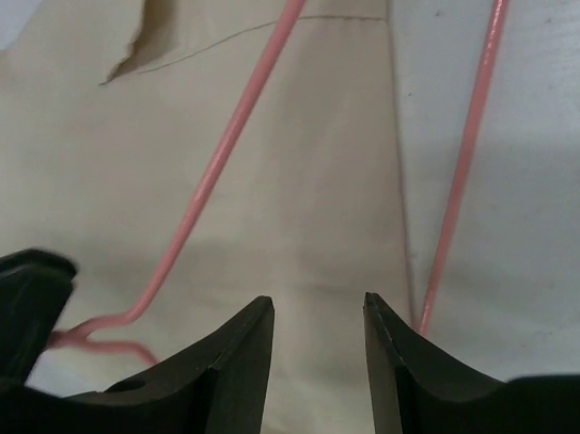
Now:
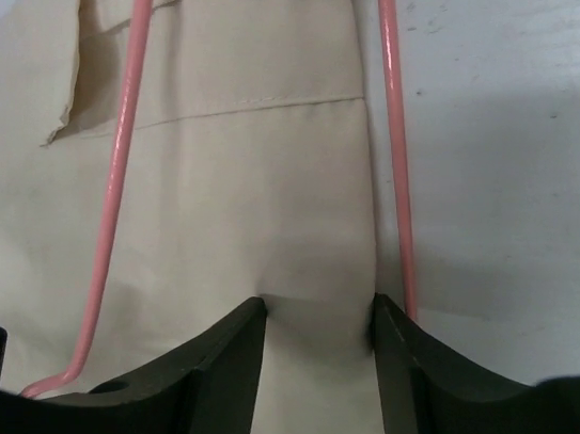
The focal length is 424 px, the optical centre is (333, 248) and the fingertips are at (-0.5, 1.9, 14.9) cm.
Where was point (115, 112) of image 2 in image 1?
[172, 43]
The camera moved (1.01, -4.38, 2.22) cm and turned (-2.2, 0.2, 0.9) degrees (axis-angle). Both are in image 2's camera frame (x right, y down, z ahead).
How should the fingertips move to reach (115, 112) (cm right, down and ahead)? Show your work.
Match in image 1: (172, 43)
Lens distortion: small
Without the rotation = (172, 43) rotated by (2.2, -0.2, -0.9) degrees = (164, 25)
Parallax in y = 25 - 112 = -87 px
Pixels from centre = 25 - 248 = -223 px
Depth = (focal length * move down - pixels from centre * move ahead) / parallax = (424 * (-4.38) - (-223) * 2.22) / (-87) = (-1857.12 - (-495.06)) / (-87) = -1362.06 / (-87) = 15.7 cm
Right of the camera = (x - centre x) * depth / focal length = (115 - 333) * 15.7 / 424 = -8.1 cm
Down from the camera = (y - centre y) * depth / focal length = (112 - 248) * 15.7 / 424 = -5.0 cm
From the fingertips = (right, down, depth) - fingertips = (-8.1, -5.0, 15.7) - (-0.5, 1.9, 14.9) = (-7.6, -6.9, 0.8) cm
Would closing now pinch that exact spot? no
